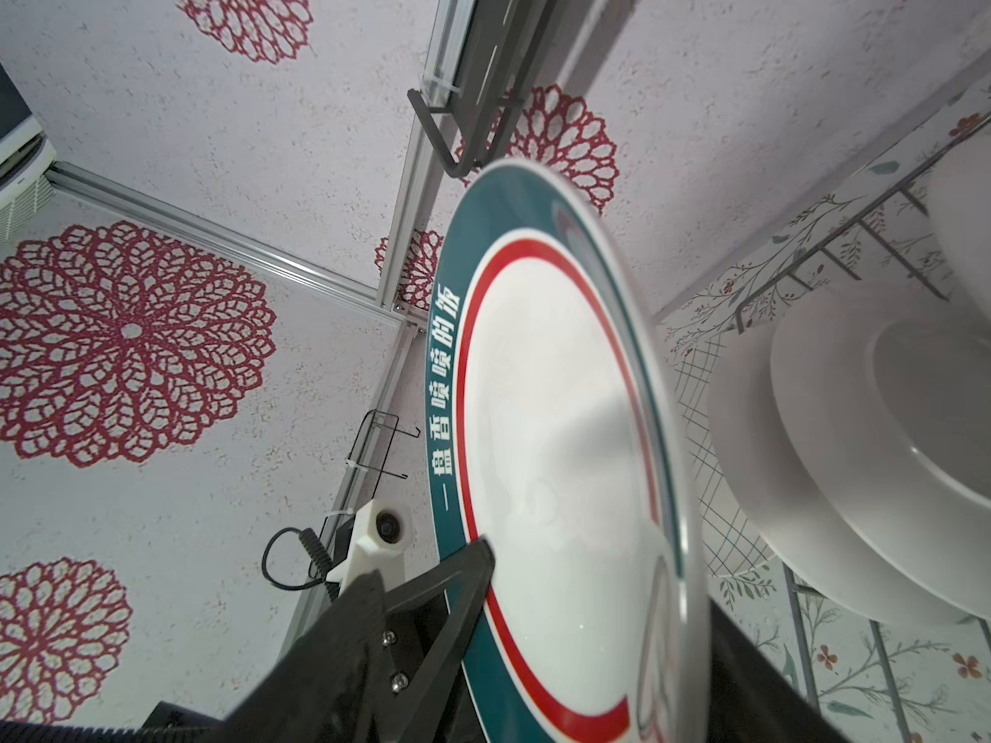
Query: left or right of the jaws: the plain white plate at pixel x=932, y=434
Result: Right
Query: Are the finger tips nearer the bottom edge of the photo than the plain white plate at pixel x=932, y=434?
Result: Yes
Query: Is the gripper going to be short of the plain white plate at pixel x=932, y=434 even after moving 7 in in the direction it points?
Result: No
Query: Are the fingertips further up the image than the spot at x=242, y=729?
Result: Yes
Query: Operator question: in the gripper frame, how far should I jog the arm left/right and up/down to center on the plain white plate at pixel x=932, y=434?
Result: Right by 7.6 in, then down by 1.1 in
